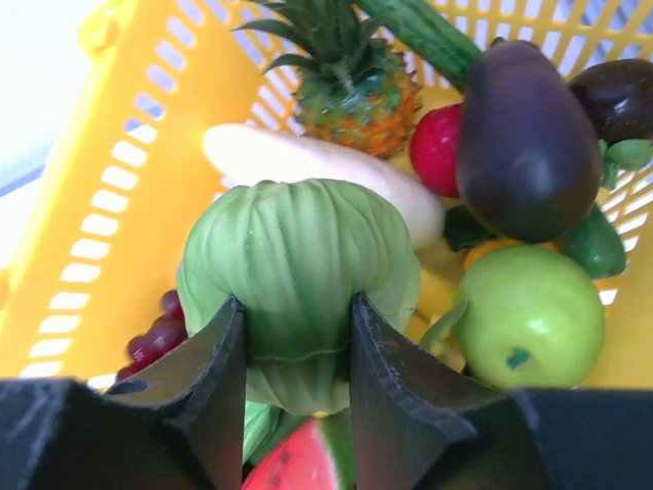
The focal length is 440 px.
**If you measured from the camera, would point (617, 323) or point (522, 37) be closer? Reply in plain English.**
Of point (617, 323) and point (522, 37), the lower depth value goes to point (617, 323).

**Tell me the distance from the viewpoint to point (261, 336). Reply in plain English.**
The distance from the camera to point (261, 336) is 13 cm.

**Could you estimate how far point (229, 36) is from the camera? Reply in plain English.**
The estimated depth of point (229, 36) from the camera is 29 cm.

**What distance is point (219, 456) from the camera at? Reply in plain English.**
From the lens, point (219, 456) is about 7 cm away.

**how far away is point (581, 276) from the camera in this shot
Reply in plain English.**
Point (581, 276) has a depth from the camera of 23 cm.

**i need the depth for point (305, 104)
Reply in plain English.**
The range from the camera to point (305, 104) is 34 cm.

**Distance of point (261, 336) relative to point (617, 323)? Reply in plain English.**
Measured point to point, point (617, 323) and point (261, 336) are 20 cm apart.

